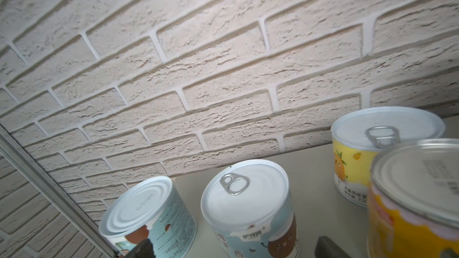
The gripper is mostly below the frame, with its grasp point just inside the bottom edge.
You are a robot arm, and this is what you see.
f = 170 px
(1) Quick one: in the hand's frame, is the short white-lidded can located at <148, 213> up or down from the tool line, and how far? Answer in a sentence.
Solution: Go 1.4 inches down.
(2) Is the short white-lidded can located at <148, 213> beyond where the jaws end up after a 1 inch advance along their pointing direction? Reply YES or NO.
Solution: YES.
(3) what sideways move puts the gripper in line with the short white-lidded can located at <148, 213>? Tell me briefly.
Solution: From here, 3.1 inches to the left.
